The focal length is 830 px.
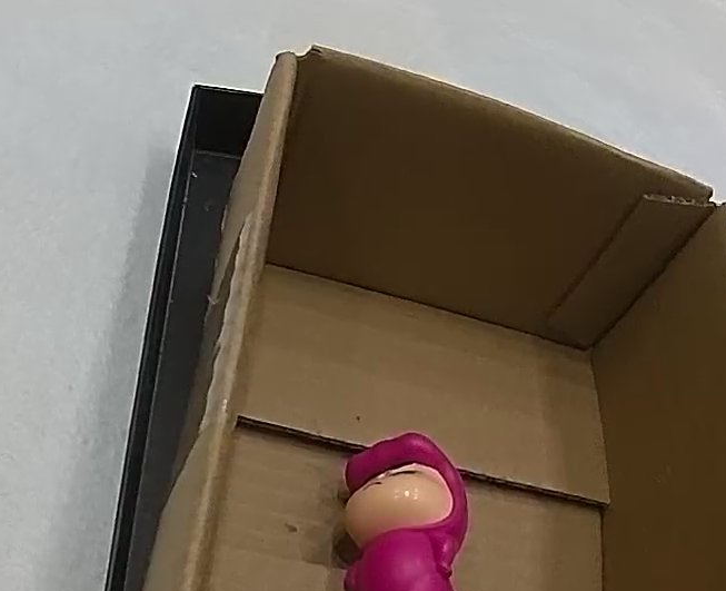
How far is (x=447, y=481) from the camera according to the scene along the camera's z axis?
23.5 centimetres

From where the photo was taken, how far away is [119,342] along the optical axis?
0.895 feet

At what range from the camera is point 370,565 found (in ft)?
0.708

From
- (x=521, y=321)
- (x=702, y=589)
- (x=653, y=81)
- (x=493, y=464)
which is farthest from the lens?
(x=653, y=81)

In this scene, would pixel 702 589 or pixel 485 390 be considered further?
pixel 485 390

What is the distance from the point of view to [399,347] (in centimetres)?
29.0

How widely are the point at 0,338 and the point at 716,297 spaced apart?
0.766 feet

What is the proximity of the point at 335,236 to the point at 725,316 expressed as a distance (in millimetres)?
131

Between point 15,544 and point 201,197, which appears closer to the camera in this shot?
point 15,544

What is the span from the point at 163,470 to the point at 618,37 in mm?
441

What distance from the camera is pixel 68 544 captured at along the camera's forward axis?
22.3cm

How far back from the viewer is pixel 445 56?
0.449 meters

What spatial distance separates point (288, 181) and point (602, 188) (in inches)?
3.96

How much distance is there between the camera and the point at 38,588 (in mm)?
212

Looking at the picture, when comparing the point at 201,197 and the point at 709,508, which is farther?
the point at 201,197

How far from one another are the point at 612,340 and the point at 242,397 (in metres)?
0.140

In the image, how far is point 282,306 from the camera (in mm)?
286

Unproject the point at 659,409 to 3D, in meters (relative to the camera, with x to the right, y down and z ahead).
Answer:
(0.099, 0.033, 0.262)

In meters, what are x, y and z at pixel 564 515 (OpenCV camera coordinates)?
(0.071, 0.071, 0.273)

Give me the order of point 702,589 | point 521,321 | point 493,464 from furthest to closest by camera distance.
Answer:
point 521,321, point 493,464, point 702,589

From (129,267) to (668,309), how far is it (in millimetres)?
190

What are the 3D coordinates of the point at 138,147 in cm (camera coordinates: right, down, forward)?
(-9.1, -6.4, 33.7)

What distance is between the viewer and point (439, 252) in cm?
28.6
